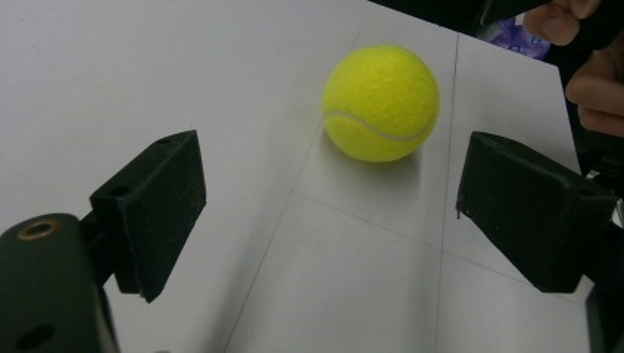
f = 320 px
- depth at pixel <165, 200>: 3.2 in
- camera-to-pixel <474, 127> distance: 9.9 in
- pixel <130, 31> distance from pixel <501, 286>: 11.6 in
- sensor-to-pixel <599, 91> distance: 6.1 in
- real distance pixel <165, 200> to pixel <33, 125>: 5.9 in
